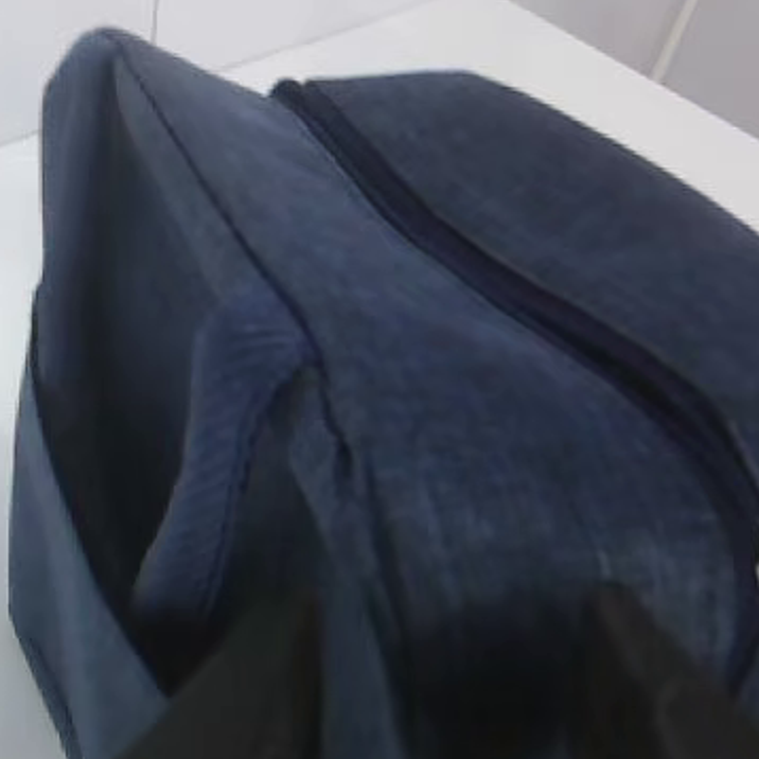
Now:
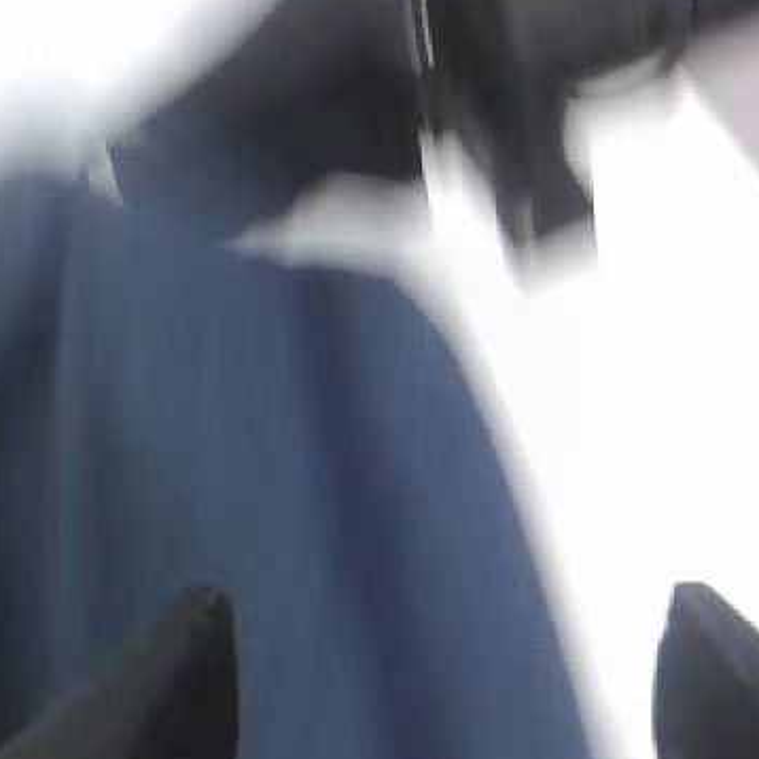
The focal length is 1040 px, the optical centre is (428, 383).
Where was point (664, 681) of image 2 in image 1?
on the gripper
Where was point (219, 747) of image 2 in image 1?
on the gripper
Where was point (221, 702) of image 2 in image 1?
on the gripper
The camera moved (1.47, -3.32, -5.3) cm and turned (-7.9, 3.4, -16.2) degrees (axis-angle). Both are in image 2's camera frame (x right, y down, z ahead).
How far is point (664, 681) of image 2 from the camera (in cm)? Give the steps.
Same point in image 1: it moves with the camera, so can't triangulate
Depth by eye: about 11.3 cm
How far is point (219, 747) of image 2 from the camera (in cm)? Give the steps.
Same point in image 1: it moves with the camera, so can't triangulate
Depth by eye: about 10.9 cm
